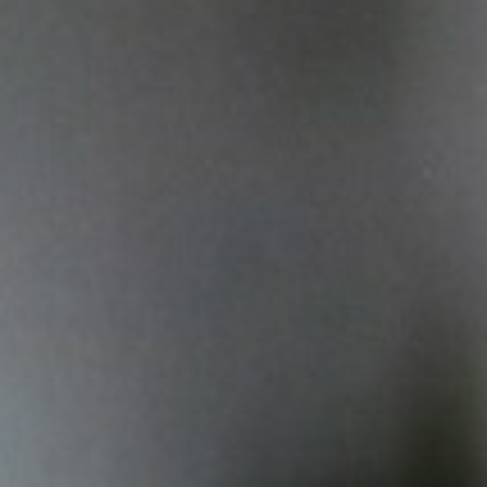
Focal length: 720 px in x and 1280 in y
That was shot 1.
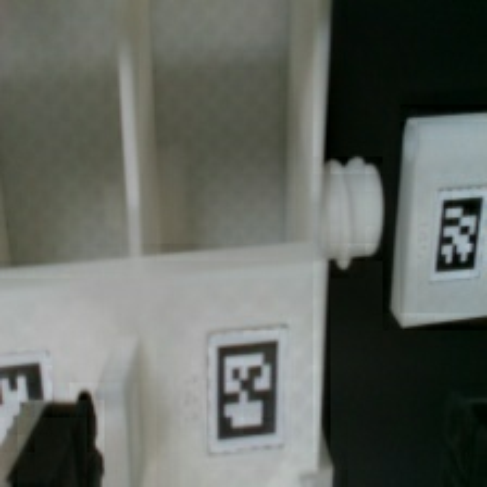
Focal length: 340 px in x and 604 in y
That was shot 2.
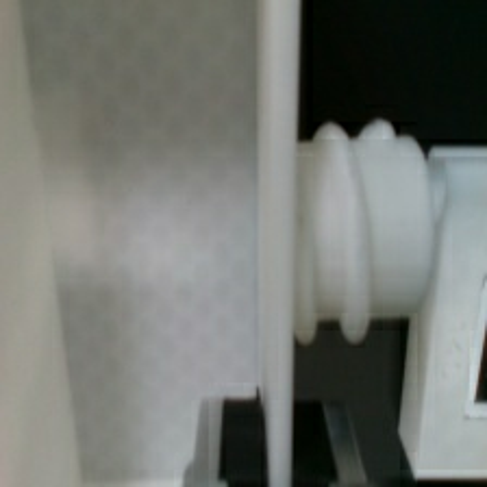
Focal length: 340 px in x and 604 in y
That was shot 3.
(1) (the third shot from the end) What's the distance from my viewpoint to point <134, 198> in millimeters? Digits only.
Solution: 129
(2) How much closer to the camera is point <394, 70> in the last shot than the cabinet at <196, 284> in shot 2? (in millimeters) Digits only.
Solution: 28
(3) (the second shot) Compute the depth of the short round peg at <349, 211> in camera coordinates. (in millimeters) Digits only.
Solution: 131
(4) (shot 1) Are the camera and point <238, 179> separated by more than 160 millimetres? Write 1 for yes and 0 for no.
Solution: 0
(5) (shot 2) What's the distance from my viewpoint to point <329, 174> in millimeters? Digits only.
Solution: 134
